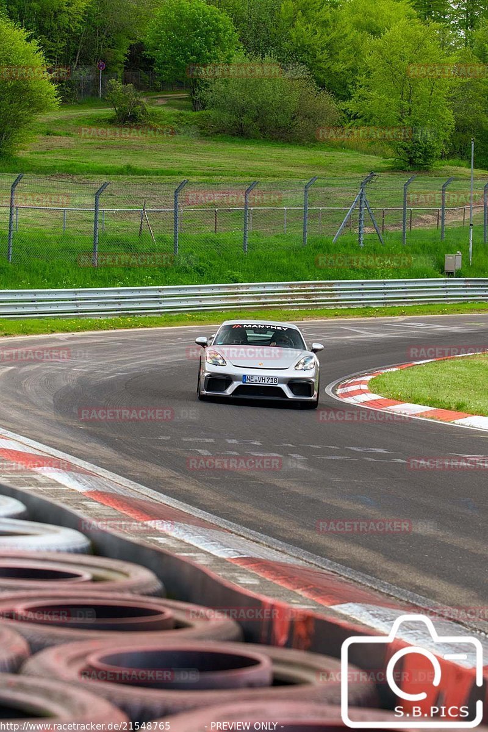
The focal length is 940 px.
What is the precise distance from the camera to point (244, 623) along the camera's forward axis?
351cm

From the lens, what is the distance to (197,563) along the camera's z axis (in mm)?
4566

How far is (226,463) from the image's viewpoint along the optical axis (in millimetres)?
8805

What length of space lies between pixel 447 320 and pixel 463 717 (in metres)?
28.7

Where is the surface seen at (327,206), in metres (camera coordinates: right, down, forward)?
(4.90, -9.32, 54.94)

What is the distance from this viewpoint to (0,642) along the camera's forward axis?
297cm

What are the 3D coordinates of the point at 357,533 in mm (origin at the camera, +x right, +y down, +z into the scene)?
(772, 1136, 6375)

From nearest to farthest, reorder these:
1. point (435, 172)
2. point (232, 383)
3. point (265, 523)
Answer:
point (265, 523), point (232, 383), point (435, 172)

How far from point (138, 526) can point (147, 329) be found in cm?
2011

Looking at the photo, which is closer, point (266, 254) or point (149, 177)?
point (266, 254)

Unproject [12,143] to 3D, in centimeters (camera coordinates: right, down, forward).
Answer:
(-1522, -1462, 6181)

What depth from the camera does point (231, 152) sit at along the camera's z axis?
77500 millimetres

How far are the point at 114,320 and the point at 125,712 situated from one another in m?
24.6

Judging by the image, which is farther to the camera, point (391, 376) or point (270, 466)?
point (391, 376)

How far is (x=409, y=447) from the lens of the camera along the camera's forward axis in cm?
1014

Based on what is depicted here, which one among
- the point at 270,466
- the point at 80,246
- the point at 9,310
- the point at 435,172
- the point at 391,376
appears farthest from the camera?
the point at 435,172

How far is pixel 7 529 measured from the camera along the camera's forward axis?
4.80 metres

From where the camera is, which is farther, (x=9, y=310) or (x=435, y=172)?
(x=435, y=172)

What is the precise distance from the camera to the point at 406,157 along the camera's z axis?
241ft

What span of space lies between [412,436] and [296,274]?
24.8 meters

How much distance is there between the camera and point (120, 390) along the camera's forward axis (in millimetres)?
14125

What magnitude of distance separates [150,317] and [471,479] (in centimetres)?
2030

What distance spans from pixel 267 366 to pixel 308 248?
2421cm
